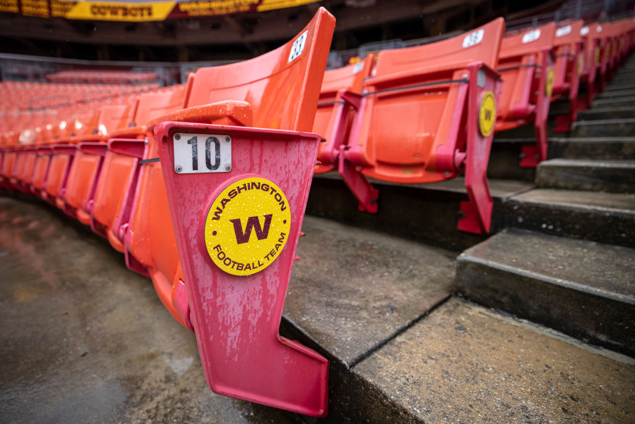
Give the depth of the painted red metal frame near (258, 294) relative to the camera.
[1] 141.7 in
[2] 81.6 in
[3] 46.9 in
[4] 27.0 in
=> [4] 27.0 in
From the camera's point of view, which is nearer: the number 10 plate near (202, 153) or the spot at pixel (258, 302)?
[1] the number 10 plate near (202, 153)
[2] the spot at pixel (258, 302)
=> [1] the number 10 plate near (202, 153)
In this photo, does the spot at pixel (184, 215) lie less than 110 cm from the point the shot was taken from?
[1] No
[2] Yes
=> [2] Yes
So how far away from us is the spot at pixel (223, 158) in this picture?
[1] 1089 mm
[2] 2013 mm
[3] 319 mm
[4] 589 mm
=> [4] 589 mm
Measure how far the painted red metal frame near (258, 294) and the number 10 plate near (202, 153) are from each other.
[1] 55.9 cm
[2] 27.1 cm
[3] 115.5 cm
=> [2] 27.1 cm
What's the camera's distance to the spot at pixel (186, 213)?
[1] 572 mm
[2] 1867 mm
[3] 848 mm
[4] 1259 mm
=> [1] 572 mm
